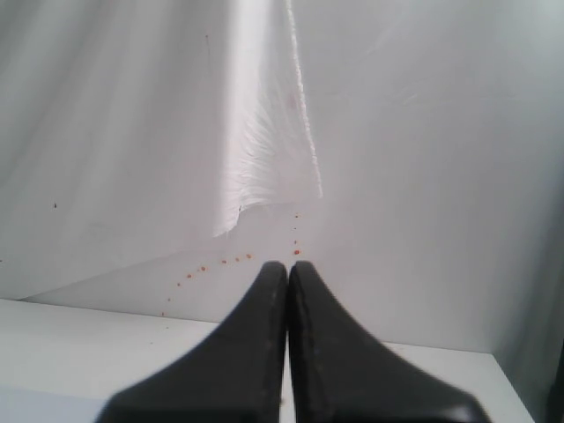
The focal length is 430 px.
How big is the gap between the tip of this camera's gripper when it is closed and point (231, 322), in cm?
4.0

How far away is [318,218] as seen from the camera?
68.9 centimetres

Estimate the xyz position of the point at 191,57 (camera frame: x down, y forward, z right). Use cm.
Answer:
(-20.0, 64.3, -13.2)

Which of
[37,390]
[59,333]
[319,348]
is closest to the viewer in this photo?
[319,348]

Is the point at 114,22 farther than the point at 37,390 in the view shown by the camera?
Yes

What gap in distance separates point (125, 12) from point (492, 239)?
25.26 inches

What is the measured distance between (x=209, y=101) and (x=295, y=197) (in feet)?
0.65

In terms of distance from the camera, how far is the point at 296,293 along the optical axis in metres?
0.10

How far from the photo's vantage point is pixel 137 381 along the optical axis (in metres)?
0.58

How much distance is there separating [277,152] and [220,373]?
0.61 m

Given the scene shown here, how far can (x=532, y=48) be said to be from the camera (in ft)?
1.97

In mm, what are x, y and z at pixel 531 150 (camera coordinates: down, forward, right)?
(-62, 631, 360)

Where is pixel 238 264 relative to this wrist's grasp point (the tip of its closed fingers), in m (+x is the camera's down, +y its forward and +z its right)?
(0.085, 0.602, -0.073)

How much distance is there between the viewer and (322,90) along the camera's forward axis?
0.64 metres

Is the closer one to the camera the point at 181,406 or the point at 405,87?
the point at 181,406

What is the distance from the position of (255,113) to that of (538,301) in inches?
20.78

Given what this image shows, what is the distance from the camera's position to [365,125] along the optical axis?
648mm

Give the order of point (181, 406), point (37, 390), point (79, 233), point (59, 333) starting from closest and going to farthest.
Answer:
point (181, 406), point (37, 390), point (59, 333), point (79, 233)

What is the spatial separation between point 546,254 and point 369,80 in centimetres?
37.7

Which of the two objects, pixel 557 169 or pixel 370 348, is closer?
pixel 370 348

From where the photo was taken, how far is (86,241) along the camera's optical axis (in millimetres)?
737

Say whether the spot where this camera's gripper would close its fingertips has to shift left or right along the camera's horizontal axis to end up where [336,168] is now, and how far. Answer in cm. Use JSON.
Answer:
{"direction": "right", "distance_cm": 8.3}

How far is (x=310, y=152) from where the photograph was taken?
0.66m

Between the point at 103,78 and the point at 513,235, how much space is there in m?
0.67

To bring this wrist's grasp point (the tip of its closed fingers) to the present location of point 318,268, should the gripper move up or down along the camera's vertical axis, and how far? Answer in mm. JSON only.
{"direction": "down", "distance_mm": 89}

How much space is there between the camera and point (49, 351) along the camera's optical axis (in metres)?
0.63

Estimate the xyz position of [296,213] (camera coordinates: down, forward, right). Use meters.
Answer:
(0.033, 0.691, 0.024)
